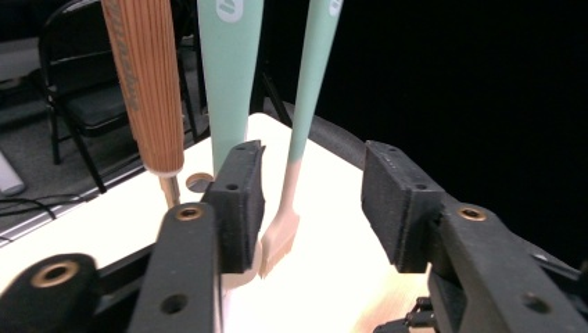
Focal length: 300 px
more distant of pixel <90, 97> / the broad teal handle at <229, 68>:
pixel <90, 97>
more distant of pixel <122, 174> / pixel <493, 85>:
pixel <122, 174>
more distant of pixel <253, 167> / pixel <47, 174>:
pixel <47, 174>
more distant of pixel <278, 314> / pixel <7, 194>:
pixel <7, 194>
